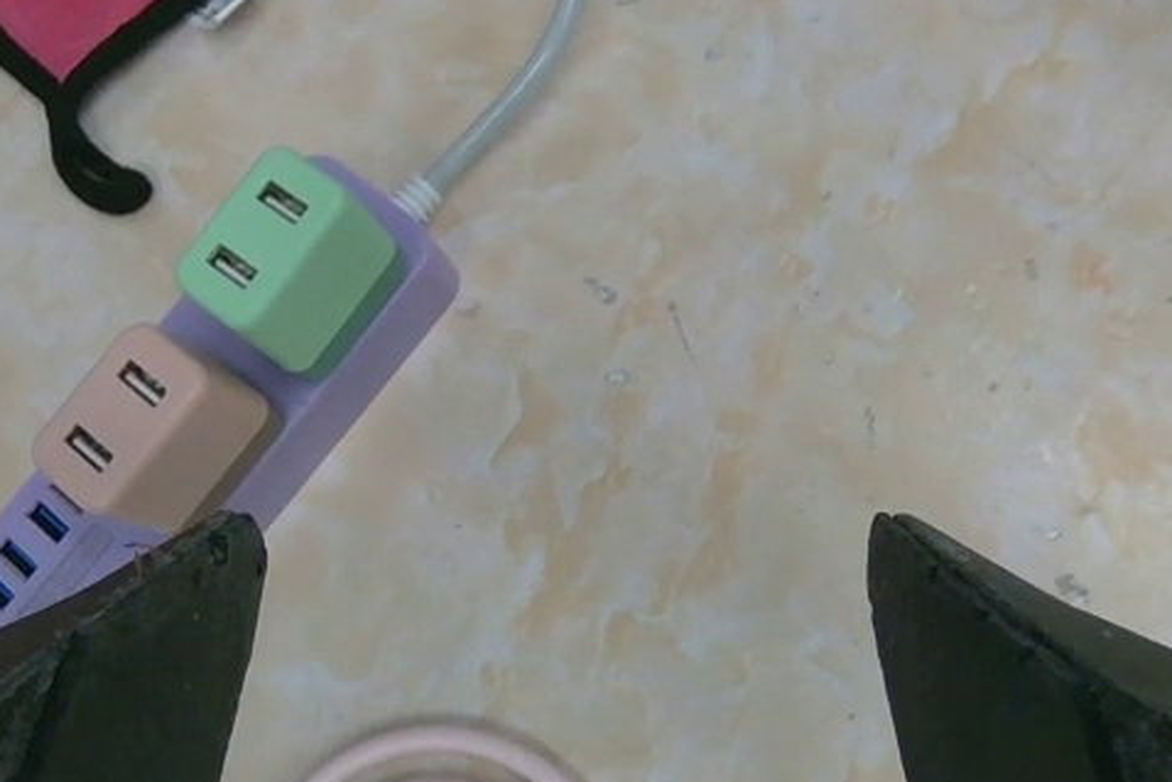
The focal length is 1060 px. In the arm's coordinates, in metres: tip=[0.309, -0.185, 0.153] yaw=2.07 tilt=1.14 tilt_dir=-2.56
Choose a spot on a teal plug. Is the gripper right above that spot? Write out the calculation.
Teal plug: at (288, 270)
Spot straight below the gripper: (657, 614)
Gap right in the image ~ -0.070 m
Gap up in the image ~ 0.068 m
Image right, in the arm's axes = (cos(yaw), sin(yaw)) = (cos(2.07), sin(2.07)) = (-0.479, 0.878)
Image up, in the arm's axes = (-sin(yaw), cos(yaw)) = (-0.878, -0.479)
Move = gap right * image right + gap up * image up = -0.070 * (-0.479, 0.878) + 0.068 * (-0.878, -0.479) = (-0.026, -0.094) m
Target = tip + move = (0.309, -0.185) + (-0.026, -0.094) = (0.283, -0.279) m
Distance to move = sqrt((-0.026)**2 + (-0.094)**2) = 0.098 m
Lined up (within 0.02 m)? 0.098 >= 0.02, so no
